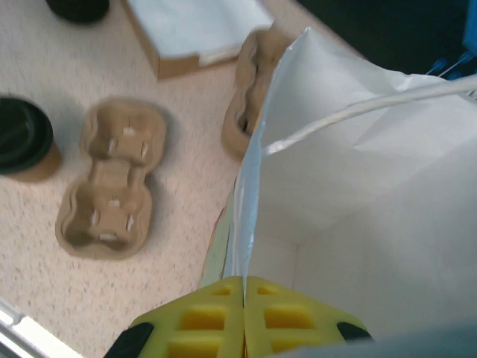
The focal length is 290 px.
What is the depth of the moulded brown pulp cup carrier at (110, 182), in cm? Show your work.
True size ≈ 21.5 cm
Edges: (95, 258), (127, 99)
Size in the image = √((127 − 95)² + (258 − 99)²) = 162 px
Distance = focal length × true size ÷ size in the image = 290 × 21.5 ÷ 162 = 38.5 cm
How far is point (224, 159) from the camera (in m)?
0.462
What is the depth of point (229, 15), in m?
0.495
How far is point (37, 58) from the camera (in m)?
0.429
